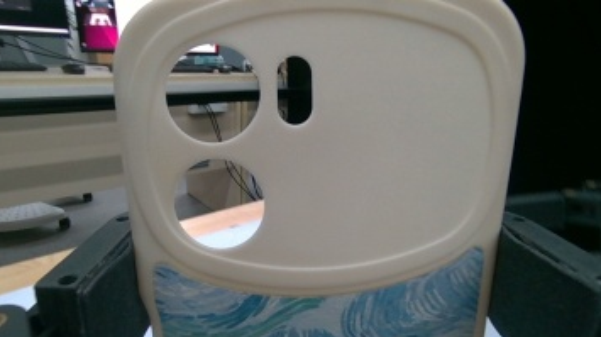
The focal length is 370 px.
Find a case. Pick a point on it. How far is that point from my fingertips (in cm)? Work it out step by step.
Where the fingertips would meet: at (308, 226), depth ≈ 11.4 cm
Case: at (324, 170), depth ≈ 7.2 cm
Forward = object depth - fingertip depth = 7.2 - 11.4 = -4.2 cm
Right of the fingertips ≈ 0.0 cm
Down from the fingertips ≈ -1.4 cm
Straight-line distance = sqrt(forward^2 + right^2 + down^2) = sqrt((-4.2)^2 + 0.0^2 + (-1.4)^2) = 4.4 cm
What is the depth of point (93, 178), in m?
1.387
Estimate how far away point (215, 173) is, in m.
1.888
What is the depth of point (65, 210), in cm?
193.5
